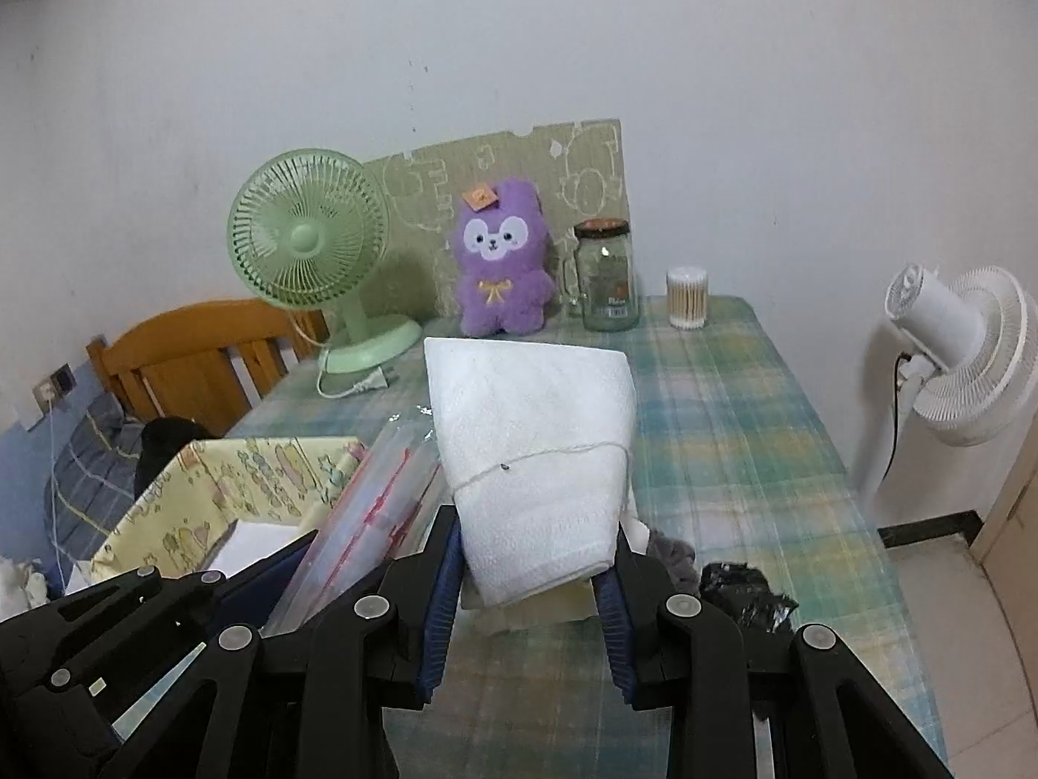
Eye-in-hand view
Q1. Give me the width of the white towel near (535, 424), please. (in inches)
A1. 1.9 inches

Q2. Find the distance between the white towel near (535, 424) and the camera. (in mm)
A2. 116 millimetres

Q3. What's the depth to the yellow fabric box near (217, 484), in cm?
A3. 34.5 centimetres

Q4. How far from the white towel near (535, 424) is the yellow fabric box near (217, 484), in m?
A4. 0.371 metres

